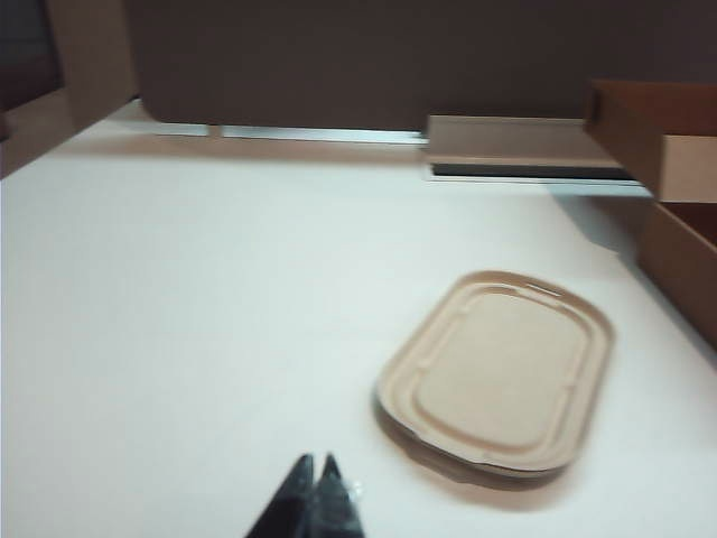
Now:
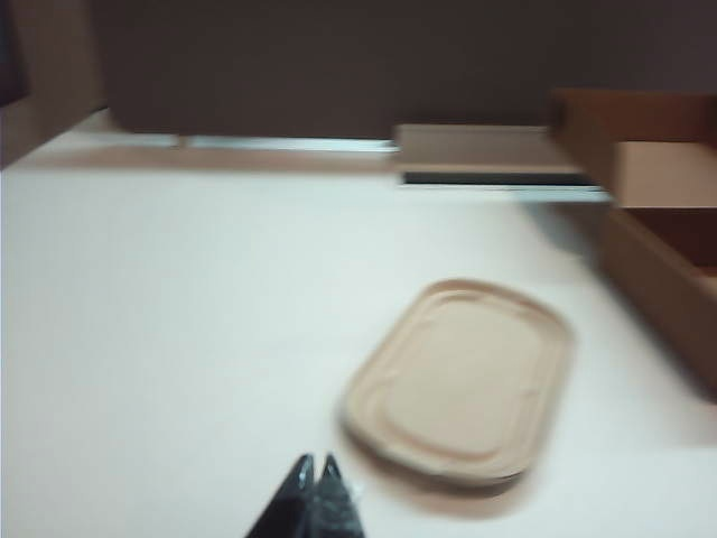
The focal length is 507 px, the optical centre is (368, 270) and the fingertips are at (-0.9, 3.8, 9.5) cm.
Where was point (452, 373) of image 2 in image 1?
[488, 365]
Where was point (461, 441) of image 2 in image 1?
[499, 432]
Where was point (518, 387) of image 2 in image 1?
[558, 380]
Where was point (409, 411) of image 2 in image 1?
[445, 401]
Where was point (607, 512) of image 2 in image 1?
[654, 511]
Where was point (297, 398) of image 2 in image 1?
[329, 386]
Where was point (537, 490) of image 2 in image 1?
[580, 484]
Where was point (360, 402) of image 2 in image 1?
[393, 392]
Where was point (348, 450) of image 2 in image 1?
[382, 438]
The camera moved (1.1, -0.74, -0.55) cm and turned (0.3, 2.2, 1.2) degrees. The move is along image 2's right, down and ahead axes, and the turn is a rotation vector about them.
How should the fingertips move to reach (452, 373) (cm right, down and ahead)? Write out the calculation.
Match in image 1: (488, 365)
Lens distortion: small
Without the rotation = (488, 365) rotated by (-0.3, -2.2, -1.2) degrees = (470, 365)
Disparity in x = 470 - 452 = 18 px
Pixels from centre = 470 - 368 = 102 px
Depth = (focal length * move right - pixels from centre * move ahead) / disparity = (507 * 1.1 - 102 * (-0.55)) / 18 = (557.7 - (-56.1)) / 18 = 613.8 / 18 = 34.1 cm
Right of the camera = (x - centre x) * depth / focal length = (452 - 368) * 34.1 / 507 = 5.6 cm
Down from the camera = (y - centre y) * depth / focal length = (373 - 270) * 34.1 / 507 = 6.9 cm
Offset = (right, down, depth) - fingertips = (5.6, 6.9, 34.1) - (-0.9, 3.8, 9.5) = (6.5, 3.1, 24.6) cm
Would closing now pinch that exact spot? no
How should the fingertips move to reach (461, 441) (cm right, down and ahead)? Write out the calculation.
Match in image 1: (499, 432)
Lens distortion: small
Without the rotation = (499, 432) rotated by (-0.3, -2.2, -1.2) degrees = (482, 431)
Disparity in x = 482 - 461 = 21 px
Pixels from centre = 482 - 368 = 114 px
Depth = (focal length * move right - pixels from centre * move ahead) / disparity = (507 * 1.1 - 114 * (-0.55)) / 21 = (557.7 - (-62.7)) / 21 = 620.4 / 21 = 29.5 cm
Right of the camera = (x - centre x) * depth / focal length = (461 - 368) * 29.5 / 507 = 5.4 cm
Down from the camera = (y - centre y) * depth / focal length = (441 - 270) * 29.5 / 507 = 9.9 cm
Offset = (right, down, depth) - fingertips = (5.4, 9.9, 29.5) - (-0.9, 3.8, 9.5) = (6.3, 6.1, 20.0) cm
Would closing now pinch that exact spot? no
